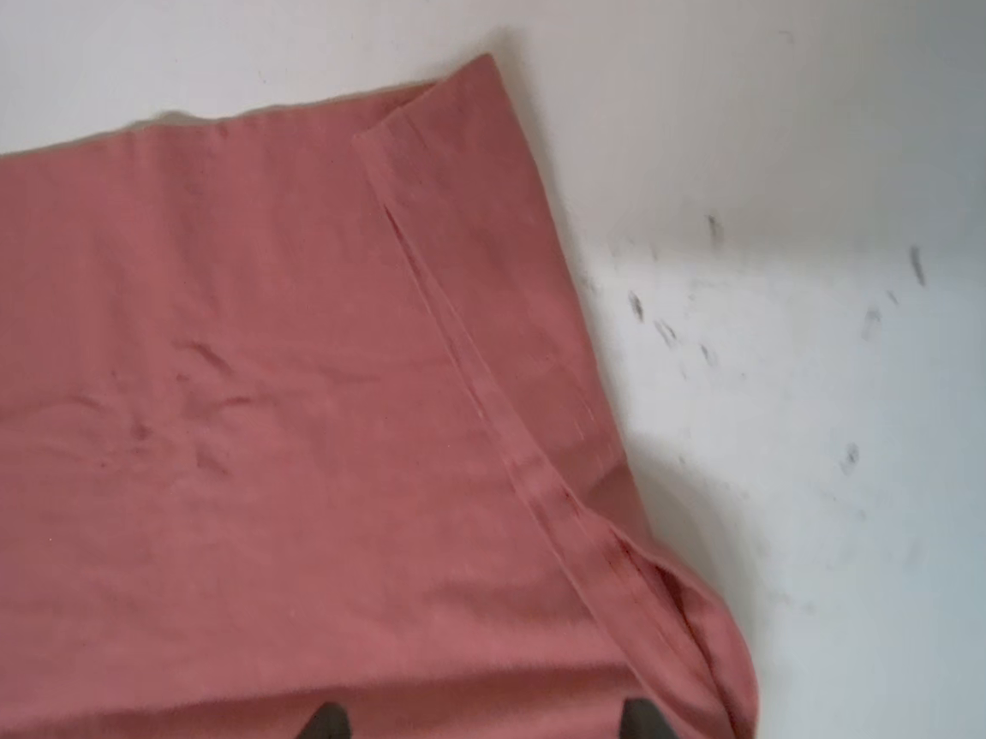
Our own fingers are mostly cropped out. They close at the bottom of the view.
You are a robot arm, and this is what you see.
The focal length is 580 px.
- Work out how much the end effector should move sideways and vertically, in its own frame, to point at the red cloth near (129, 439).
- You'd move 13.8 centimeters to the left and 2.6 centimeters down.
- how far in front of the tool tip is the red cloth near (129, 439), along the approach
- Roughly 13.9 centimeters ahead of the tips.
